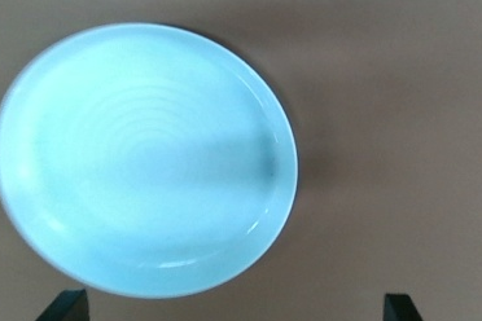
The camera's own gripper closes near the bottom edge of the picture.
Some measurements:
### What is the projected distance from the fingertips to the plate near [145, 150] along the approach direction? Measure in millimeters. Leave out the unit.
164

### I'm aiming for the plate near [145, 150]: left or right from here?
left

